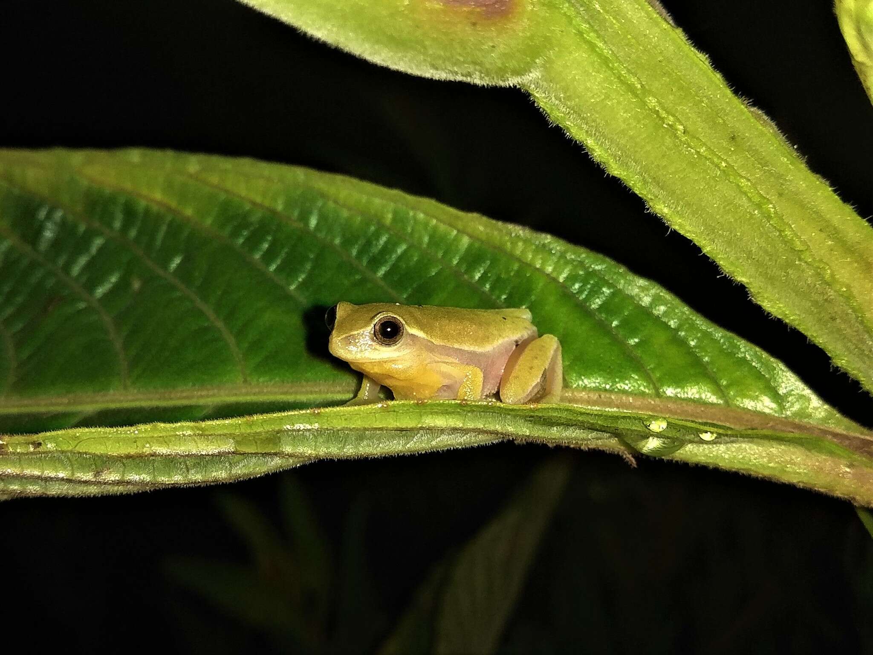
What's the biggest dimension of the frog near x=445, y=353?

I'd guess 2.2 cm.

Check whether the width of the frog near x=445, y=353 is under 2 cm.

yes

